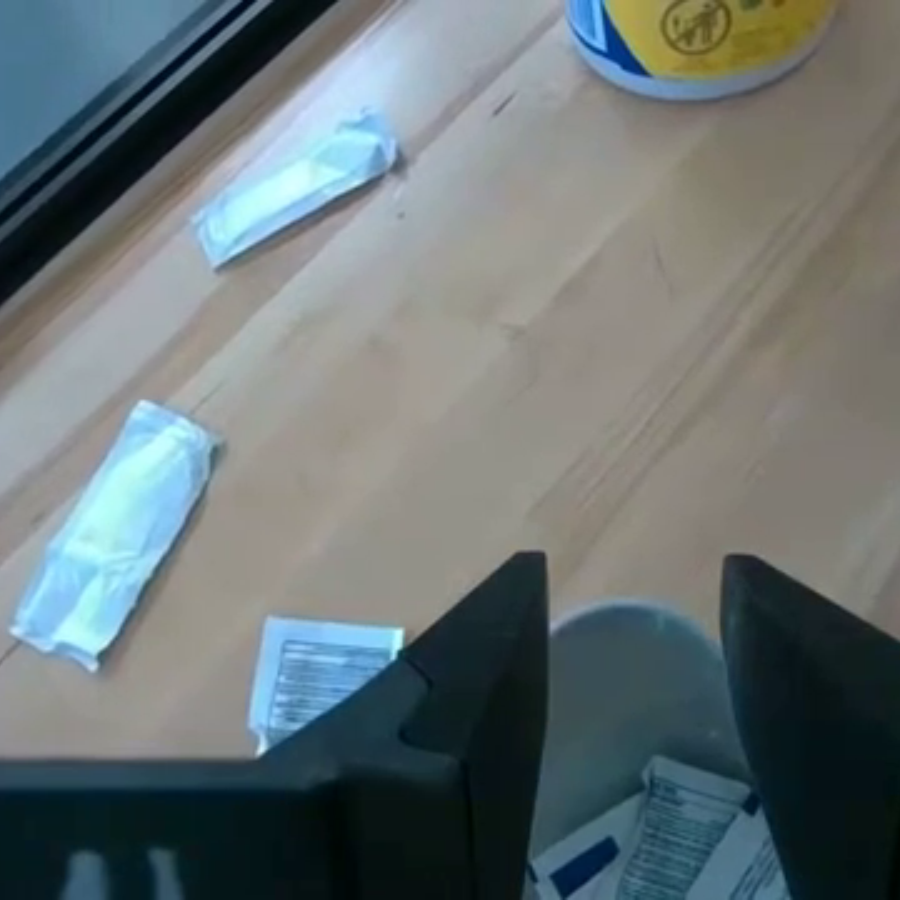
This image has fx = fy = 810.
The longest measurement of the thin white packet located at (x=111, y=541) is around 3 inches.
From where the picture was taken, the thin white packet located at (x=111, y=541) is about 11 inches away.
